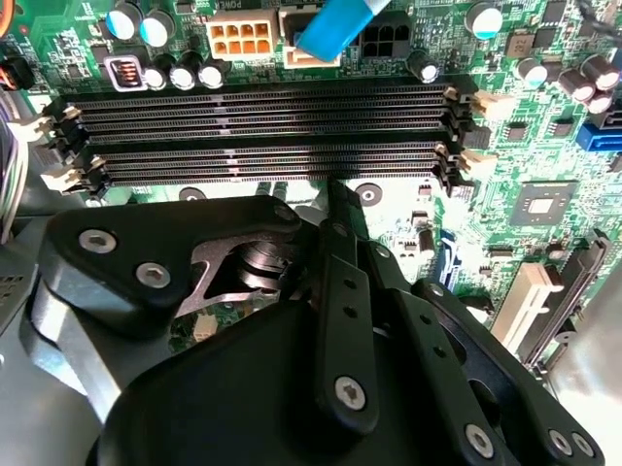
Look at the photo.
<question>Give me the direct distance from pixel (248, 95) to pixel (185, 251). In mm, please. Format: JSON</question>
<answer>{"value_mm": 66}</answer>
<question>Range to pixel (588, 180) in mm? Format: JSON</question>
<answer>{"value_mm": 150}</answer>
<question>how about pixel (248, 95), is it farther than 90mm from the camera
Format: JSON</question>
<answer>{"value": true}</answer>
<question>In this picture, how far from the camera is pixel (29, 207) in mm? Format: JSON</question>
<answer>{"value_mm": 183}</answer>
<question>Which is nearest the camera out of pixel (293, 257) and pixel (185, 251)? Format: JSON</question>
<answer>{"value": "pixel (185, 251)"}</answer>
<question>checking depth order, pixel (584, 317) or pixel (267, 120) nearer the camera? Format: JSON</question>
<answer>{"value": "pixel (267, 120)"}</answer>
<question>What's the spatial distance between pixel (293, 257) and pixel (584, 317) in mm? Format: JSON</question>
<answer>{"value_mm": 185}</answer>
